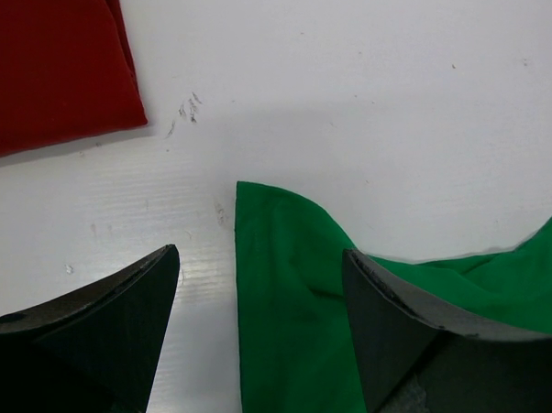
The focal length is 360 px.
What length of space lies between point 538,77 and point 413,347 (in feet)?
1.273

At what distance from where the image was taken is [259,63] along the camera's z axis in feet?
0.979

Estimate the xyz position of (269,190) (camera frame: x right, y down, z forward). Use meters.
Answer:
(-0.005, -0.012, 0.257)

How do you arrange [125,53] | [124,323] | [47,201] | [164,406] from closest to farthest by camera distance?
[124,323], [164,406], [47,201], [125,53]

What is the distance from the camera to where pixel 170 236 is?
9.82 inches

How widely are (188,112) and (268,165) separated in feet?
0.242

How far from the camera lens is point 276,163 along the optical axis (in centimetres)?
27.8

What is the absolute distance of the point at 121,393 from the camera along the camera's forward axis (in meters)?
0.095

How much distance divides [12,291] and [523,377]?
268 millimetres

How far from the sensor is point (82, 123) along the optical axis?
234 mm

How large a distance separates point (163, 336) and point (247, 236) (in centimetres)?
12.3

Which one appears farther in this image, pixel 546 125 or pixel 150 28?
pixel 546 125

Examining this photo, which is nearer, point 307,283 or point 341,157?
point 307,283

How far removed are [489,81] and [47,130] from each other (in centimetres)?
37.1

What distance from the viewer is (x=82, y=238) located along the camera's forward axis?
23.9 cm

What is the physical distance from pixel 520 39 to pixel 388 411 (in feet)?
1.332

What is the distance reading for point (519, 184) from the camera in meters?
0.313

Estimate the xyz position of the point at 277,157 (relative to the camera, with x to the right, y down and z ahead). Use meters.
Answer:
(0.001, -0.038, 0.280)

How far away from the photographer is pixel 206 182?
0.264 metres

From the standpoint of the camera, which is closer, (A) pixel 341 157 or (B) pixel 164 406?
(B) pixel 164 406

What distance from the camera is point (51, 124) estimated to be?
0.227 meters

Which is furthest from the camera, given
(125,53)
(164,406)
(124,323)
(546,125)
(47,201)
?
(546,125)

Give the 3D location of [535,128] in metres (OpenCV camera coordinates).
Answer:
(0.241, -0.072, 0.333)
